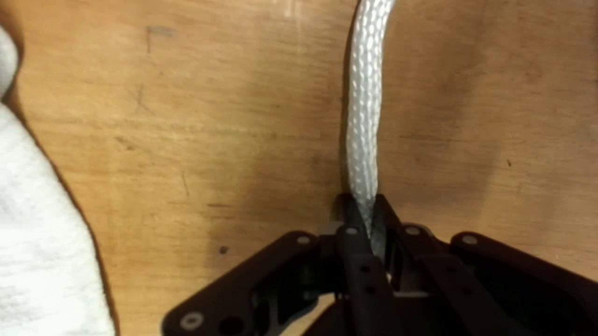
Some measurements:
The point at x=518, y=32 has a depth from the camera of 154 millimeters.
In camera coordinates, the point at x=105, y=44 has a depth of 143 millimeters.
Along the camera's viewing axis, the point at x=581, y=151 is 172 millimeters out.
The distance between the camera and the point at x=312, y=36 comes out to 148 millimeters.
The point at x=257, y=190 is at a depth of 166 millimeters.
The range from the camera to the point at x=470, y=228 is 179 millimeters.
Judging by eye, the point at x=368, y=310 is 80 millimeters from the camera.
